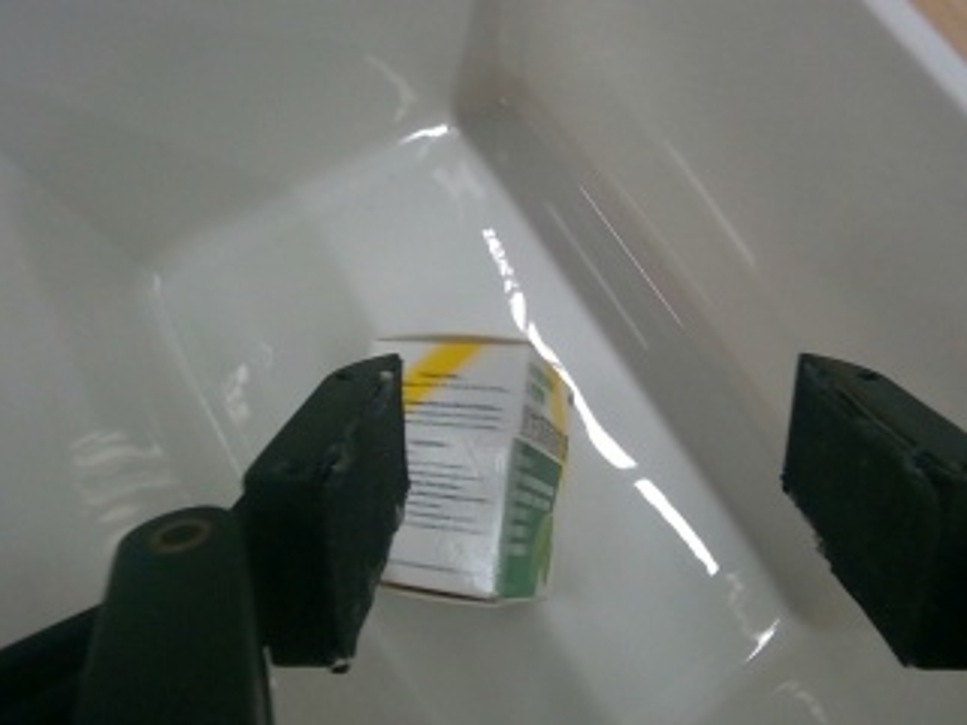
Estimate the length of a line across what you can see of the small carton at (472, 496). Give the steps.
Physical size ≈ 7.2 cm
Edges: (472, 336), (472, 599)
Size in the image = 599 − 336 = 263 px
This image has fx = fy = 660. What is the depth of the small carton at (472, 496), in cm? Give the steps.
Distance from the camera = focal length × physical size / size in the image = 660 × 7.2 / 263 = 18.1 cm
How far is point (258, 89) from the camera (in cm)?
19.0
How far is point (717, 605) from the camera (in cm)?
20.7
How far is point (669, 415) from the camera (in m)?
0.22
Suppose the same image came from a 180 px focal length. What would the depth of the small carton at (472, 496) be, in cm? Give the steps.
Distance from the camera = focal length × physical size / size in the image = 180 × 7.2 / 263 = 4.9 cm
